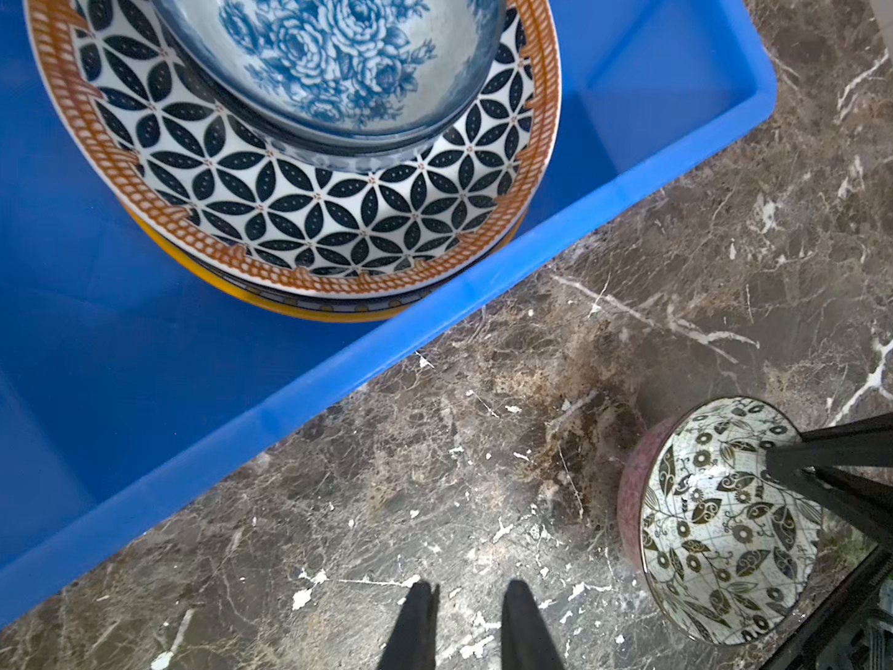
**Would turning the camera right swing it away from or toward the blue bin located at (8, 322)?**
away from

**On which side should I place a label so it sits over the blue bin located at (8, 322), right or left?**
left

